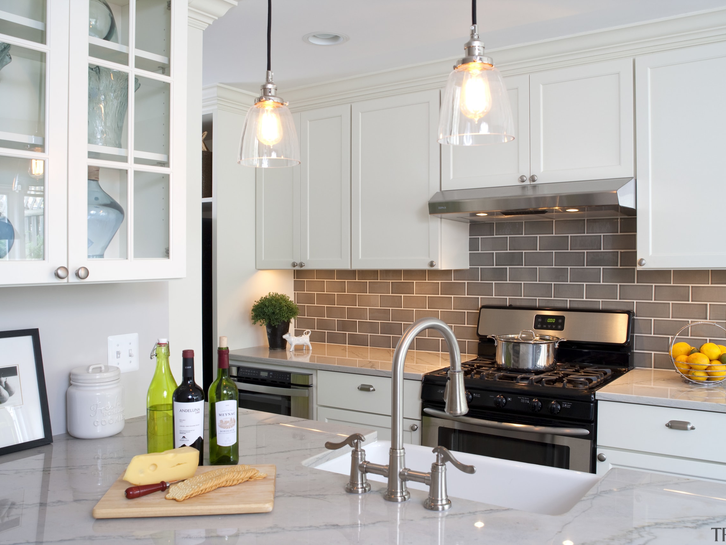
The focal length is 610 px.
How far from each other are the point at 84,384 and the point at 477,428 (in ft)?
5.33

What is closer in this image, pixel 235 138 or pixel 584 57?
pixel 584 57

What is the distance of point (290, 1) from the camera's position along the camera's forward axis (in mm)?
2441

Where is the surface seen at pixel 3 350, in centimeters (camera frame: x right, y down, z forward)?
(-97, 21, 164)

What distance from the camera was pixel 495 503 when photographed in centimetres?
155

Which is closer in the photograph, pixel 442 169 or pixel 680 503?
pixel 680 503

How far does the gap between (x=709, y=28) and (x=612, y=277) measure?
46.0 inches

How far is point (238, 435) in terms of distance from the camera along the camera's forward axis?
1570 millimetres

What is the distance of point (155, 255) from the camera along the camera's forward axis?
5.72ft

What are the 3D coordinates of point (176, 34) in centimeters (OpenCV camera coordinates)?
(-54, -69, 176)

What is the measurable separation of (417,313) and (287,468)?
2.19 metres

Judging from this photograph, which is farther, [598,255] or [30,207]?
[598,255]

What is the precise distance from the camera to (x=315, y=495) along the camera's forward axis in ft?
4.31

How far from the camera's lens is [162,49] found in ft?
5.73

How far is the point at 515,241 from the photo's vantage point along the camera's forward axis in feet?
10.8

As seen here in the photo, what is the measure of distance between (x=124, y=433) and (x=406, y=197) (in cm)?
195

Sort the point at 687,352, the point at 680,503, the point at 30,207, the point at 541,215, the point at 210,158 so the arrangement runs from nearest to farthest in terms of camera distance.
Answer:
the point at 680,503, the point at 30,207, the point at 687,352, the point at 541,215, the point at 210,158

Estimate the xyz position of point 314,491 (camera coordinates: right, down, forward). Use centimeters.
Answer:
(-11, 48, 134)

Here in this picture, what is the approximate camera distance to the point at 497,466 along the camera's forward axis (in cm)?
156

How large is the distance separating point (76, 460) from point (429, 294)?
92.0 inches

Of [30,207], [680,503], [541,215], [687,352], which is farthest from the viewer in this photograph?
[541,215]

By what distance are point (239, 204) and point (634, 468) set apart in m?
2.60

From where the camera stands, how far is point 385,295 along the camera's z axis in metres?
3.74
